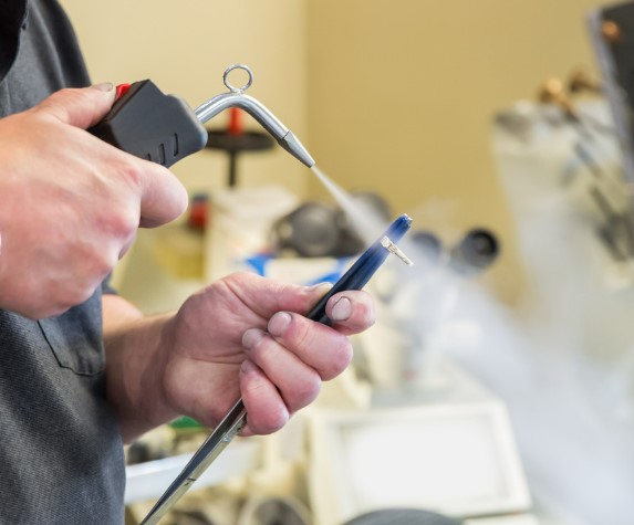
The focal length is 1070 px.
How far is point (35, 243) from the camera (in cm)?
48.3
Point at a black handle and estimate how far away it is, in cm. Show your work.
Location: (152, 125)
Endpoints: (106, 115), (206, 138)
Size in pixels = √((206 - 106)² + (138 - 115)²) = 103 px
Real size ≈ 5.2 cm
Distance = focal length · real size / size in pixels = 1070 · 5.2 / 103 = 54.0 cm
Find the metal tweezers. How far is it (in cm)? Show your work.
Location: (238, 409)
Endpoints: (145, 524), (408, 217)
Size in pixels = √((408 - 145)² + (524 - 217)²) = 404 px
Real size ≈ 23.0 cm
Distance = focal length · real size / size in pixels = 1070 · 23.0 / 404 = 60.9 cm
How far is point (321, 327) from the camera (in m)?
0.608
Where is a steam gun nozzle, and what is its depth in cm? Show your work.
Location: (256, 113)
Endpoints: (222, 93), (314, 161)
Size in pixels = √((314 - 222)² + (161 - 93)²) = 114 px
Real size ≈ 6.2 cm
Distance = focal length · real size / size in pixels = 1070 · 6.2 / 114 = 58.2 cm
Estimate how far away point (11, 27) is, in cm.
58.7
